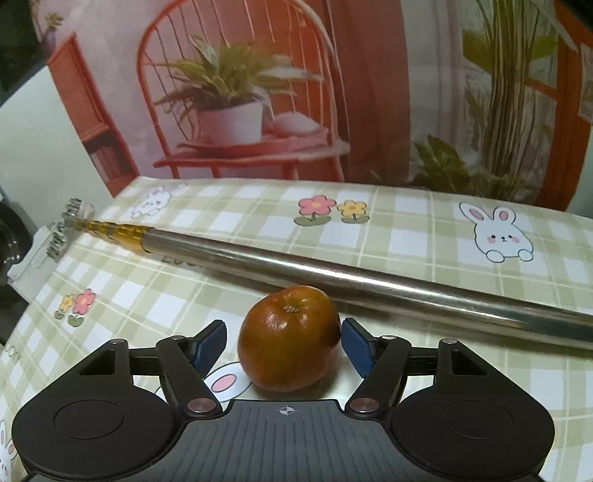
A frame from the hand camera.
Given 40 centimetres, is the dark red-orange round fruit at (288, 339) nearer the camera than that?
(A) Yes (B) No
(A)
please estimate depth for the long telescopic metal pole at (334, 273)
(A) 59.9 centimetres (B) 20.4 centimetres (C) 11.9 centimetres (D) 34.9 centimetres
(B)
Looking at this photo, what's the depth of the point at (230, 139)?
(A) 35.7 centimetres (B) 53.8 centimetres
(B)
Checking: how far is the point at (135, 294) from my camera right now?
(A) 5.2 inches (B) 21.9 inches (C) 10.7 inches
(C)
